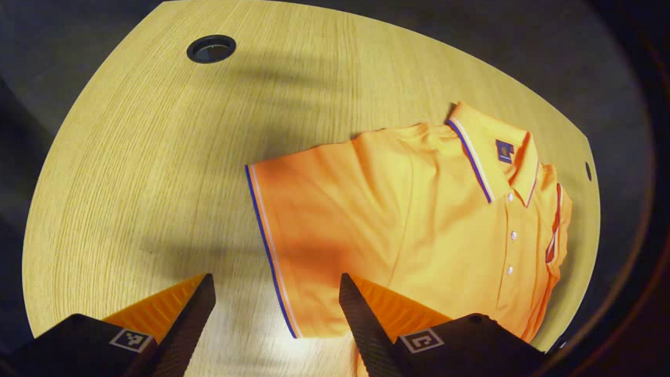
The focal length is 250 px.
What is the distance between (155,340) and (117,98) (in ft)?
0.770

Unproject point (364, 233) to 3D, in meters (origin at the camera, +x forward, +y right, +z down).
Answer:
(0.186, 0.024, 0.038)

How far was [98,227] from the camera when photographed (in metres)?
0.126

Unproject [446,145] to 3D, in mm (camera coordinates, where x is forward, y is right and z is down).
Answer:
(222, 109, -44)

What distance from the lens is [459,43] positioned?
0.981 feet

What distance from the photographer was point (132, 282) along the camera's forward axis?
126mm

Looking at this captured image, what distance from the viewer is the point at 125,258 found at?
0.423ft

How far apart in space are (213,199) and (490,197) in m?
0.258

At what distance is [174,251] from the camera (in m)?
0.143

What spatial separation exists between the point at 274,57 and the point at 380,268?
0.768 ft

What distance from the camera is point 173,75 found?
174 mm

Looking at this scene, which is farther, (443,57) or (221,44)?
(443,57)

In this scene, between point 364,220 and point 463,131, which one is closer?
point 364,220

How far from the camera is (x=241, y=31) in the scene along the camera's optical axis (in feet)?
0.680

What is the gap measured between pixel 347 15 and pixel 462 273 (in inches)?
14.12

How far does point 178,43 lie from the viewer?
0.604 ft

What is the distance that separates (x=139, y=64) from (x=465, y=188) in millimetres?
358

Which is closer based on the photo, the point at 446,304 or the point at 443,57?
the point at 446,304

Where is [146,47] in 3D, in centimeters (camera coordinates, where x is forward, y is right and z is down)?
(17.2, -19.7, -17.8)

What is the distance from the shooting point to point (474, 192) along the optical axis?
8.80 inches

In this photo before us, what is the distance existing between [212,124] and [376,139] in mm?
137
